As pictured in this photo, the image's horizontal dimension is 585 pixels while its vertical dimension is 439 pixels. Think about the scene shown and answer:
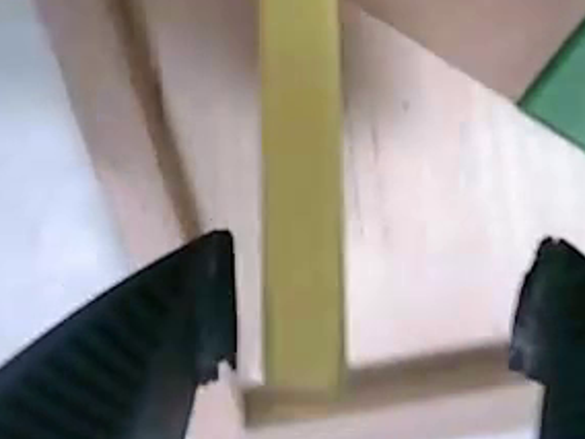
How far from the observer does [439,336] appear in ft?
0.588

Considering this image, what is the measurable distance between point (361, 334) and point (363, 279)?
0.039ft

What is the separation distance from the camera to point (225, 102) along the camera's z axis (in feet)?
0.502

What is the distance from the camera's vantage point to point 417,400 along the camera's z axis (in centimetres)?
18.0

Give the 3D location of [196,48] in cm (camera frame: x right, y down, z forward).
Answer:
(-1.5, -2.7, 14.8)

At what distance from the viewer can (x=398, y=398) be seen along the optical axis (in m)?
0.181

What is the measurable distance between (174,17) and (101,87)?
0.053 ft

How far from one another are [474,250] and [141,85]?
0.067 metres

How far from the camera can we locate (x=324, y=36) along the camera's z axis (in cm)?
12.2

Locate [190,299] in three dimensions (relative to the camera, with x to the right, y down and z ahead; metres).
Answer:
(-0.013, 0.010, 0.116)

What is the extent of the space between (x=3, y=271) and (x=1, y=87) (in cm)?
3.4

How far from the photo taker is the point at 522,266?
0.174 metres

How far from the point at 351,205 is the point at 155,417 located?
7.1 centimetres

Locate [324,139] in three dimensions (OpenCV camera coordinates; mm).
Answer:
(4, -10, 120)

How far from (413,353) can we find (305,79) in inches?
3.00

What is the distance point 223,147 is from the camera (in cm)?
15.7

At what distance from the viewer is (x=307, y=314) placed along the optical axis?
4.58 inches

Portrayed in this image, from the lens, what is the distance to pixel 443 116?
0.516 feet
